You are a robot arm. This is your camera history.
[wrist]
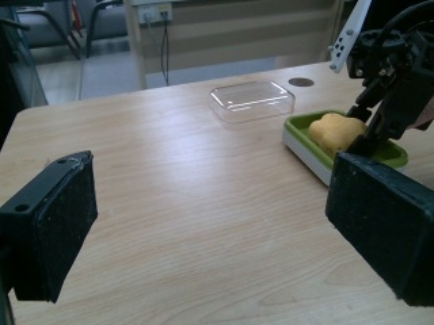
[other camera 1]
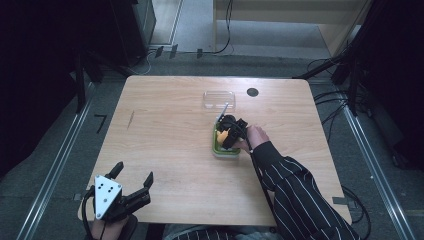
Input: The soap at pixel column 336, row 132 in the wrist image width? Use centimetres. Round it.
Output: Approximately 5 centimetres.
